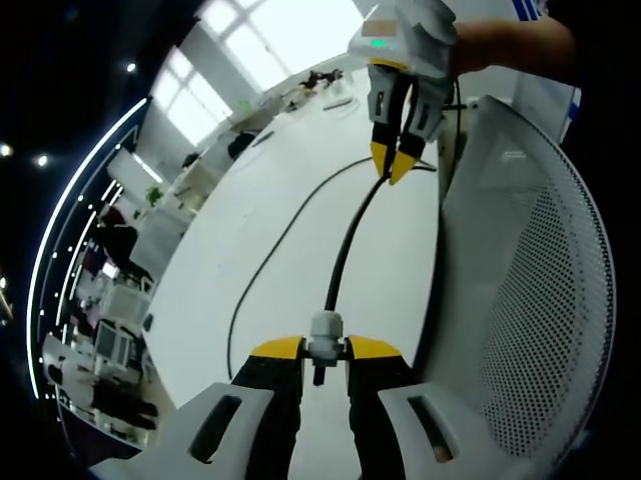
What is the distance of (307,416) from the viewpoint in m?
0.257

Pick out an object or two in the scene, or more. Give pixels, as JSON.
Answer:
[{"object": "cable gland", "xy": [323, 333]}]

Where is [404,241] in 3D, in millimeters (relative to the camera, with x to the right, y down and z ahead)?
(141, -2, 358)

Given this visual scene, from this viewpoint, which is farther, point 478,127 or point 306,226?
point 306,226

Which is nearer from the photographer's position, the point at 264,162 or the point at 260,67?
the point at 264,162

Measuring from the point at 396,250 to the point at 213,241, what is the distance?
26.03 inches

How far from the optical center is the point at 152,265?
103.3 centimetres

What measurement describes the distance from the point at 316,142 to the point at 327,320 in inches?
30.68

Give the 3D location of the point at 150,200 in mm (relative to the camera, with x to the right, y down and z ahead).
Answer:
(-2540, -621, 2297)

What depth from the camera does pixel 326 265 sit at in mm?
414

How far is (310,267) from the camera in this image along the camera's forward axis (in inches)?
16.91

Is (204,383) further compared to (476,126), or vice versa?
(204,383)

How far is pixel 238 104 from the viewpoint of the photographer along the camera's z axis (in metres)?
2.246

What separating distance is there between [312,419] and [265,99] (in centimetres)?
285.0

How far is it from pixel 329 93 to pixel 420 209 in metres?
1.259

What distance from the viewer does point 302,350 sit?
0.325 feet

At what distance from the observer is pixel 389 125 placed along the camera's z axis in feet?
0.599

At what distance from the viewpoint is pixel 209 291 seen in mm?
569
